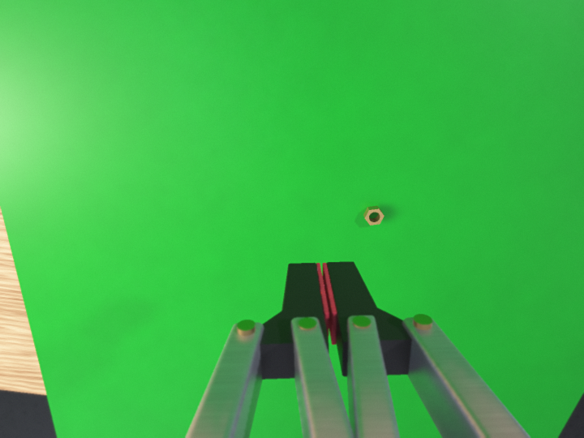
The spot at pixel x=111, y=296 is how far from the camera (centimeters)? Its depth is about 25.1 centimeters.
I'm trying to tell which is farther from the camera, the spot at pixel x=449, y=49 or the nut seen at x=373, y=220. It would be the nut seen at x=373, y=220.
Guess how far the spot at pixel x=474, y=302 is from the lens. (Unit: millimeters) Its depth is about 249 millimeters.
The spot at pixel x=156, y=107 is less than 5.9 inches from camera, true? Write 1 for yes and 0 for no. 0
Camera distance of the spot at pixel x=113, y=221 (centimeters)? The spot at pixel x=113, y=221 sits about 22.8 centimeters away.
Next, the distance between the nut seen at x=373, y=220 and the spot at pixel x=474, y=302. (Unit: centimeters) It comes to 9.3 centimeters.
